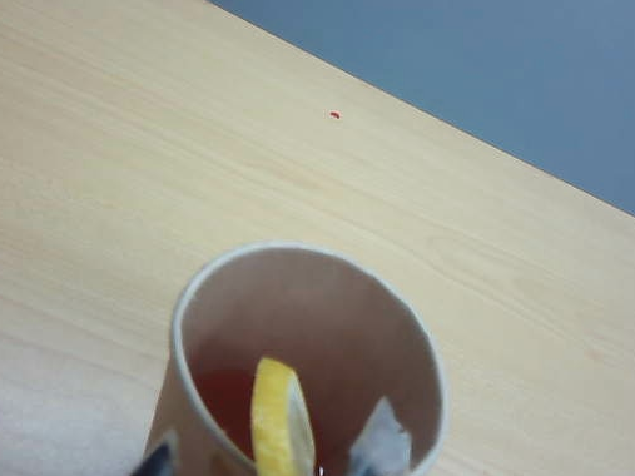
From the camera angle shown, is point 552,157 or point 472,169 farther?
point 552,157

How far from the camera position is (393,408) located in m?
0.164

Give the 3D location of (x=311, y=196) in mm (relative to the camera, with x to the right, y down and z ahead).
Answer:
(-4, -26, 353)

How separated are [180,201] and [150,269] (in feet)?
0.175

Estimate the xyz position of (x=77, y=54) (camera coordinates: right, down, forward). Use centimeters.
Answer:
(-14.8, -11.3, 35.0)

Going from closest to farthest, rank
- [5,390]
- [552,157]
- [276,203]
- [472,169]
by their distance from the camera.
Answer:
[5,390], [276,203], [472,169], [552,157]

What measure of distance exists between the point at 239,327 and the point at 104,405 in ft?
0.228

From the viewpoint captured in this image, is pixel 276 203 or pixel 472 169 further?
pixel 472 169

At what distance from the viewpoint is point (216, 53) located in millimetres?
429

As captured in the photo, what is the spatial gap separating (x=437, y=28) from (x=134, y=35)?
241mm

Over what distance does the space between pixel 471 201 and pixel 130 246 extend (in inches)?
10.72

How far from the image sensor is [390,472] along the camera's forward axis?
0.134 m

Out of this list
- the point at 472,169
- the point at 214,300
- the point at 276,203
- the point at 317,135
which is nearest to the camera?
the point at 214,300

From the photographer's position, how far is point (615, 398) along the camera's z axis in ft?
1.120

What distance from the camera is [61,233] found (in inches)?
9.88

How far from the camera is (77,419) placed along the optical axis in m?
0.199

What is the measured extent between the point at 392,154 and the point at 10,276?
288 mm

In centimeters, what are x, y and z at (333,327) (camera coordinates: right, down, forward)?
(0.5, 2.8, 18.0)

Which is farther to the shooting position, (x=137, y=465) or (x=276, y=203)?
(x=276, y=203)

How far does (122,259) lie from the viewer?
25.5 centimetres

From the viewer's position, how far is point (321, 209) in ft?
1.140

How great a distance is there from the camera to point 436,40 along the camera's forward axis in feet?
1.572

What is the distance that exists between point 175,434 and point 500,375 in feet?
0.742
